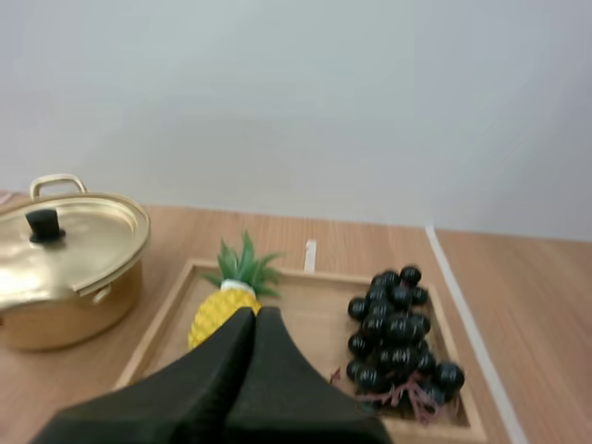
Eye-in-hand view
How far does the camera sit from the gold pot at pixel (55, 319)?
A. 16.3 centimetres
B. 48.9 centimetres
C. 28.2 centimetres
C
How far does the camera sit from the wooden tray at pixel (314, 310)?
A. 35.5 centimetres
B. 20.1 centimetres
A
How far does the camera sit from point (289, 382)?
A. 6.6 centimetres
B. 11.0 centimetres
A
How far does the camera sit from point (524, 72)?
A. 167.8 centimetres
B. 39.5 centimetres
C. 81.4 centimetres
B
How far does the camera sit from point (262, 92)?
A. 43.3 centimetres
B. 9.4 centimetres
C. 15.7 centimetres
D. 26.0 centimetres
A
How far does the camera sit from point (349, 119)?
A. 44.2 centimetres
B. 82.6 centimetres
A
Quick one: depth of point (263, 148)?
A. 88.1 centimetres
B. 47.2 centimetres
B
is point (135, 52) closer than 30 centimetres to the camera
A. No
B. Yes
A
